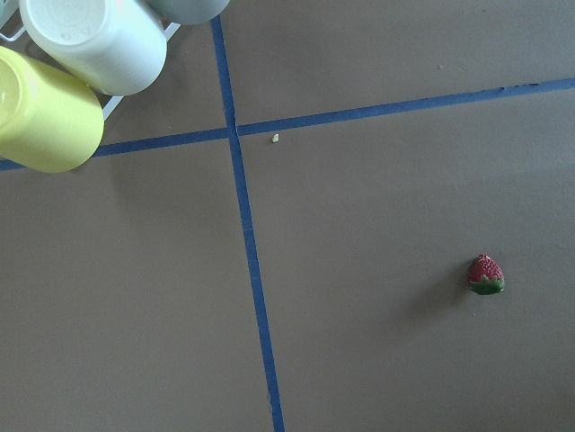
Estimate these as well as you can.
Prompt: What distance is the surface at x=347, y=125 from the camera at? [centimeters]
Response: 40 cm.

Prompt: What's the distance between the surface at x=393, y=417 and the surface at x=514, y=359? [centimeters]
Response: 13 cm.

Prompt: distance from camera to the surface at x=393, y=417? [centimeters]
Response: 40 cm.

